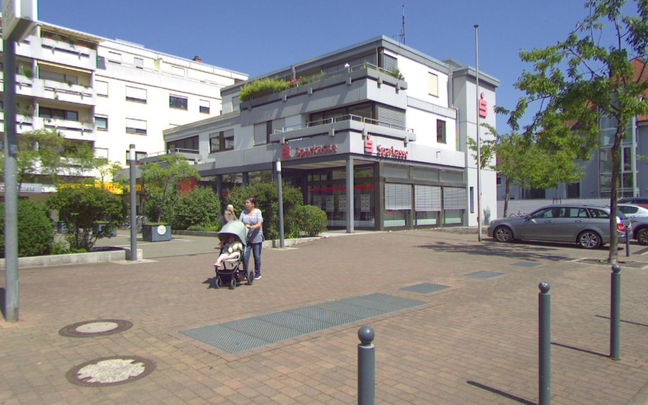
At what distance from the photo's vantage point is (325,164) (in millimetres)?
23657

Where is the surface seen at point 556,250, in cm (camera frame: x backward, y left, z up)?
(-1482, -715, -143)

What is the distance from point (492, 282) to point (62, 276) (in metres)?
8.48

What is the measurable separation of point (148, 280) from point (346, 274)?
3.87 m

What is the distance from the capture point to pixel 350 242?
1677 centimetres

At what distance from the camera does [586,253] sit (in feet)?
46.9

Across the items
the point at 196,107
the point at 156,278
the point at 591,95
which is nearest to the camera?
the point at 156,278

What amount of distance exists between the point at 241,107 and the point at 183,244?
12933mm

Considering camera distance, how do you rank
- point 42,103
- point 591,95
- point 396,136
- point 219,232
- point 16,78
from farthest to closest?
1. point 42,103
2. point 396,136
3. point 591,95
4. point 219,232
5. point 16,78

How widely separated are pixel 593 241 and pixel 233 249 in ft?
43.2

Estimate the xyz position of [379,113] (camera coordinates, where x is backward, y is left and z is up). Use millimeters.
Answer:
(-23231, -2719, 4279)

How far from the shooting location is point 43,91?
106ft

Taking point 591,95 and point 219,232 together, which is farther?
point 591,95

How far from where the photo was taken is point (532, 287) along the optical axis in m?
8.53

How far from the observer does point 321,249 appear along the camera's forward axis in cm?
1496

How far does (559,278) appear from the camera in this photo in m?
9.56

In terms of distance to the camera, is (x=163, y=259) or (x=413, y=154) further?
(x=413, y=154)

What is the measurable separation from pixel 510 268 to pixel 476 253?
2.88m

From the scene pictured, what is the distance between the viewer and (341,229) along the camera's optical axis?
2373 centimetres

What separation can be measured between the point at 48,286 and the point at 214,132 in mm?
24254

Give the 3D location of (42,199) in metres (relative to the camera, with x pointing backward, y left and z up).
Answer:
(-11.15, 7.10, 0.07)

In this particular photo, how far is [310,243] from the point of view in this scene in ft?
56.1

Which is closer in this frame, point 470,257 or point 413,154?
point 470,257
